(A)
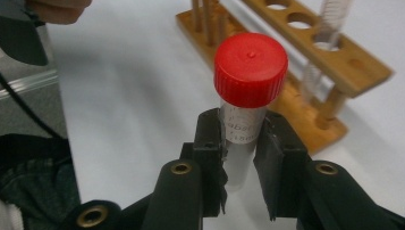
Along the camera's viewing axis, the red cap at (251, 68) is 0.056 m out.
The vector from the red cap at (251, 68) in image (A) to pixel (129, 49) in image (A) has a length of 0.290 m.
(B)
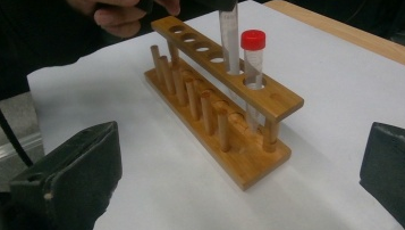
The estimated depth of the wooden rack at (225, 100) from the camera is 0.325 m.
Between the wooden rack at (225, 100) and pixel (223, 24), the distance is 0.122 m.
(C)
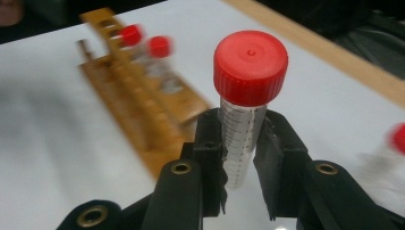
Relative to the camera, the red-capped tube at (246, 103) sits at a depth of 0.059 m.
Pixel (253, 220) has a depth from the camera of 0.238 m.
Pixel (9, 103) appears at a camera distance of 0.349 m.
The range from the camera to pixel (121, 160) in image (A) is 0.225 m.
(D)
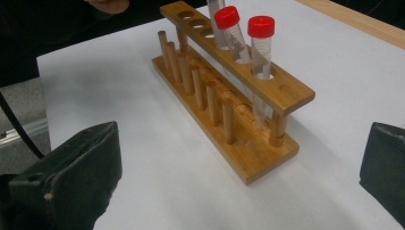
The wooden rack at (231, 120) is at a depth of 0.232 m.
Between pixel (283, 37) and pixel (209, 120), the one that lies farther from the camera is pixel (283, 37).
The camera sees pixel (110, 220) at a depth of 0.227 m.
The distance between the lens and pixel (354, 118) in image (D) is 0.280 m.
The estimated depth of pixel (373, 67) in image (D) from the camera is 0.340 m.
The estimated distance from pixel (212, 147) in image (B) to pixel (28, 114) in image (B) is 1.507 m.
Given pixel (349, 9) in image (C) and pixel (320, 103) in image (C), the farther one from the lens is pixel (349, 9) in image (C).
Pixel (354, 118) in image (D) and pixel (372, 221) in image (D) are 0.121 m apart.
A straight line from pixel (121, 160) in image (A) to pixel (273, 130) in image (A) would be 0.176 m long.
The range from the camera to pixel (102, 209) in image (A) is 0.056 m.
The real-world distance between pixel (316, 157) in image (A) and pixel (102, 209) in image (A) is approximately 0.203 m.
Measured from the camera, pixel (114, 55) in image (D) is 0.430 m away.
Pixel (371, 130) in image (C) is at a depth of 0.310 m.
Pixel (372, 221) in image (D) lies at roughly 0.202 m from the camera.
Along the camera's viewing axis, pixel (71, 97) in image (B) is 0.386 m out.
